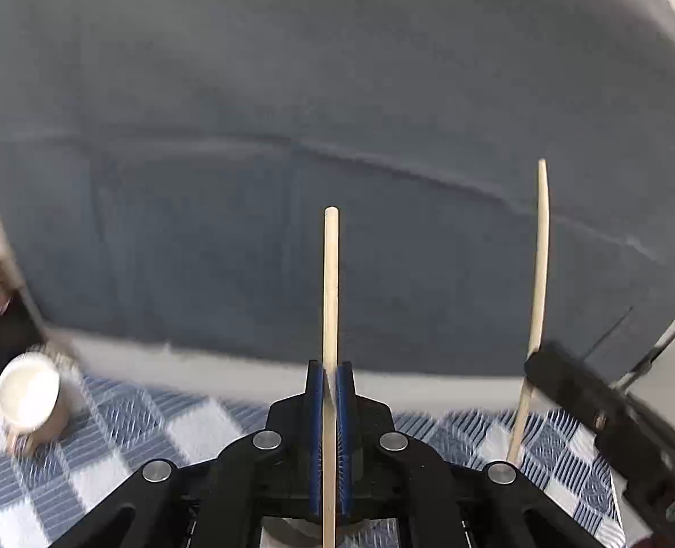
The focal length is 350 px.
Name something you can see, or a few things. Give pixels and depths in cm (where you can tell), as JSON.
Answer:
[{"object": "blue-and-white checked cloth", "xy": [128, 456], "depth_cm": 32.1}, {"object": "beige mug", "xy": [28, 399]}, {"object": "pale wooden chopstick", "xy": [331, 284]}]

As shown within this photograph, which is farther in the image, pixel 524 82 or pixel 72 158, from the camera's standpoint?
pixel 72 158

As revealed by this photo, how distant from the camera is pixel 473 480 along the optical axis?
65 mm

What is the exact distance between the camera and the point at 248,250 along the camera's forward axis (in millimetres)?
338

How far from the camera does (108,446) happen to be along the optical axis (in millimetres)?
321

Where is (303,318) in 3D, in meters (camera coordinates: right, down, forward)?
(-0.040, 0.052, 0.406)

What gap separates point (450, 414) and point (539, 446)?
0.568 feet

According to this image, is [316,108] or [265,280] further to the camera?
[265,280]

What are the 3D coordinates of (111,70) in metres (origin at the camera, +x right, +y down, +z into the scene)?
(-0.182, -0.169, 0.208)

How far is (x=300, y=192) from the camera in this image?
0.978 feet

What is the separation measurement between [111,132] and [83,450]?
1.181ft

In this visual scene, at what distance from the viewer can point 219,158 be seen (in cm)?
27.2

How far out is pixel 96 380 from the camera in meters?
0.38

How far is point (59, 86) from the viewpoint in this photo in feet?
0.67

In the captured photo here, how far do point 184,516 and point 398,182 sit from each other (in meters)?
0.28

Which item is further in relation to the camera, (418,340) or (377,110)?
(418,340)

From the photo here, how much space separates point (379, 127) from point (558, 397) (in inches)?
9.01

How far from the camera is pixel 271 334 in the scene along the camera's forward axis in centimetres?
42.4
